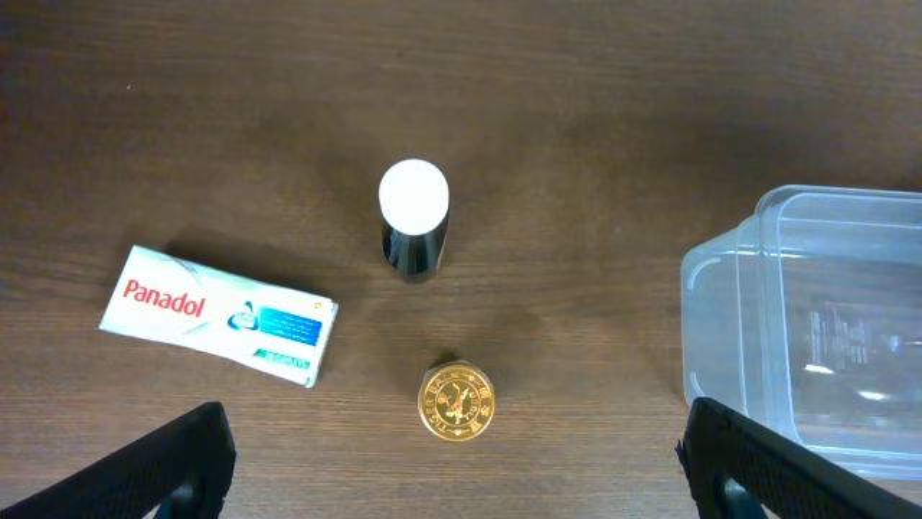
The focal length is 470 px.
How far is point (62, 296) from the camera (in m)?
0.288
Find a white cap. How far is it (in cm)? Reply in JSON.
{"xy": [414, 216], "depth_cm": 20.3}
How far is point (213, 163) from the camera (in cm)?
31.1
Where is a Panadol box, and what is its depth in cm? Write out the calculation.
Location: (218, 313)
Endpoints: (116, 286), (327, 345)
Size in the image = sqrt((327 - 116)**2 + (345 - 286)**2) = 219 px
Physical size ~ 12.2 cm
Depth = focal length * physical size / size in the image = 470 * 12.2 / 219 = 26.2 cm
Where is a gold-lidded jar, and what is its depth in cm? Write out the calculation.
Location: (457, 401)
Endpoints: (456, 361), (456, 440)
Size in the image = 440 - 361 = 79 px
Physical size ~ 4.0 cm
Depth = focal length * physical size / size in the image = 470 * 4.0 / 79 = 23.8 cm
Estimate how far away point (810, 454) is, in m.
0.069
